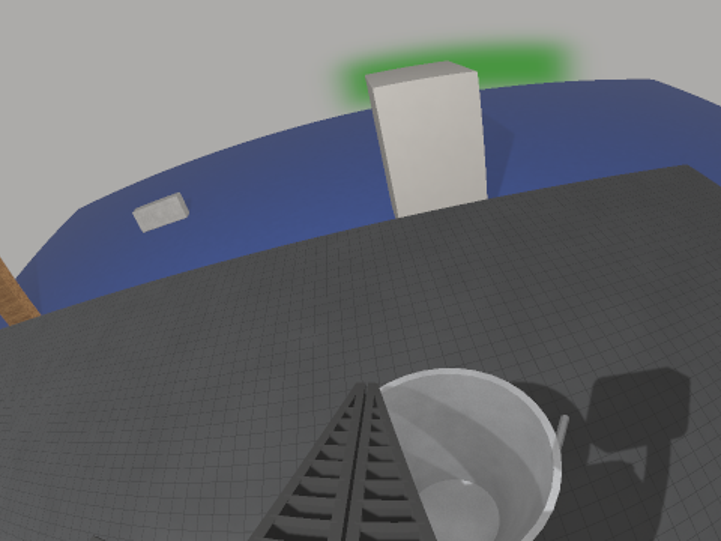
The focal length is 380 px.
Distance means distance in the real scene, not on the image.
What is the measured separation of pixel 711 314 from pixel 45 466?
0.659 meters

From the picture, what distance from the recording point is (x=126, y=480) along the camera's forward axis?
241mm

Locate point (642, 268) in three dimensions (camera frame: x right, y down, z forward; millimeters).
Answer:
(271, -2, 291)

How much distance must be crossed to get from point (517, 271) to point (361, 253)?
0.169 metres

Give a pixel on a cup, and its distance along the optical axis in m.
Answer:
(476, 454), 0.175 m

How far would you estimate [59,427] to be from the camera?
29.8cm

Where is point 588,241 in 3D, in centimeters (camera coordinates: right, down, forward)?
(23.6, -3.1, 34.1)

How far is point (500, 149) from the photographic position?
2.557 metres

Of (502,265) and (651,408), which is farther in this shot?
(502,265)

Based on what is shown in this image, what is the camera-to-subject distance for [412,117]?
57.09 inches

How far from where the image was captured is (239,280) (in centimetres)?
43.0

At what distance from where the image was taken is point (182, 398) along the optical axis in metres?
0.303

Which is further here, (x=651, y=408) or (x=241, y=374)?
(x=241, y=374)

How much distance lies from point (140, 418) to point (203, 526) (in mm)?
136

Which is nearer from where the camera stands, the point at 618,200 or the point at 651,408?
the point at 651,408

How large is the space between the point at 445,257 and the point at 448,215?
3.25 inches

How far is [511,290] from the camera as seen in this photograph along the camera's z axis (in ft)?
1.037

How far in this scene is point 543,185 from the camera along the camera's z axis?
203.3 cm
